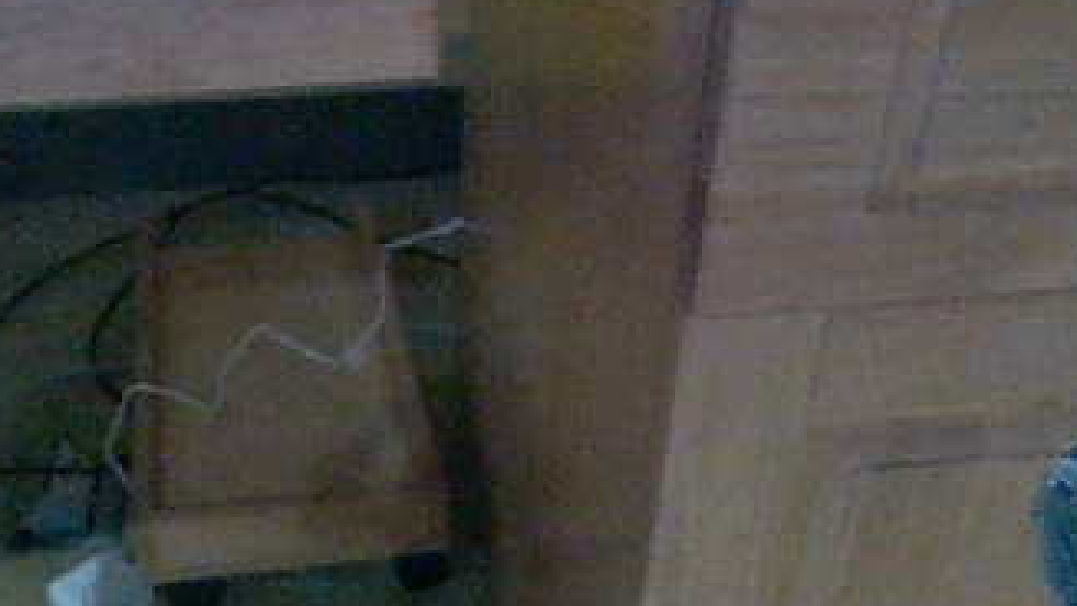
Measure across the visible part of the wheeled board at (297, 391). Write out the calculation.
Actual span: about 24.3 cm
Edges: (131, 413), (415, 377)
Span in the image = sqrt((415 - 131)^2 + (413 - 377)^2) = 286 px
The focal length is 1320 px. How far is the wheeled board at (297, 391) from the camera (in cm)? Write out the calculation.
Distance from the camera = focal length * actual span / span in the image = 1320 * 24.3 / 286 = 112.2 cm
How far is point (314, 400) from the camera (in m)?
1.12
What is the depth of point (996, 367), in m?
0.54
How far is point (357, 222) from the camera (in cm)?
135.1
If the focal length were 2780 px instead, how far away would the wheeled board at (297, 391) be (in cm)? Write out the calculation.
Distance from the camera = focal length * actual span / span in the image = 2780 * 24.3 / 286 = 236.2 cm
